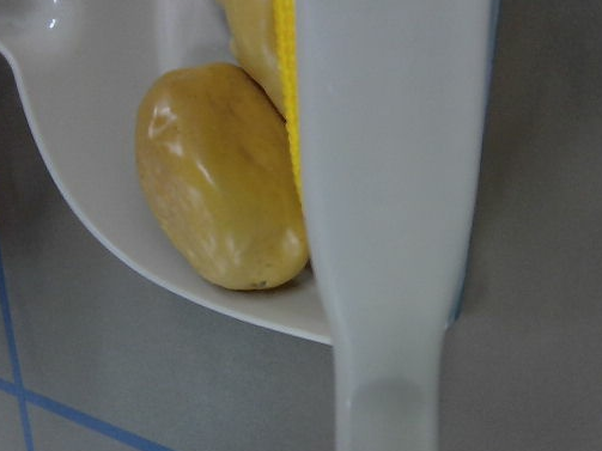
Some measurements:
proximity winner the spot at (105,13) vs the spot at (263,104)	The spot at (263,104).
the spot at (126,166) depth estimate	244 millimeters.
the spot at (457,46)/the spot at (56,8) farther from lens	The spot at (56,8).
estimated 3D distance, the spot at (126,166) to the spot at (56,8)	70 millimeters.
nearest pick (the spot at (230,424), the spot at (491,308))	The spot at (491,308).
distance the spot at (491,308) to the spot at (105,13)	200 millimeters.
